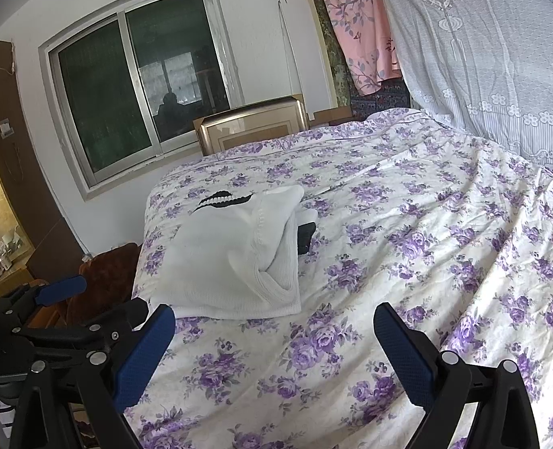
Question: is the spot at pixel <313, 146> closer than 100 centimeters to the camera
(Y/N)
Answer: Y

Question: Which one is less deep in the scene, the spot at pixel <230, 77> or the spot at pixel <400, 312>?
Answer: the spot at pixel <400, 312>

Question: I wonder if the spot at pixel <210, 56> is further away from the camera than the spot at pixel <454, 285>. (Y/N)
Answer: Y

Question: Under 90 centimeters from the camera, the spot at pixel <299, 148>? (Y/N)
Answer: Y

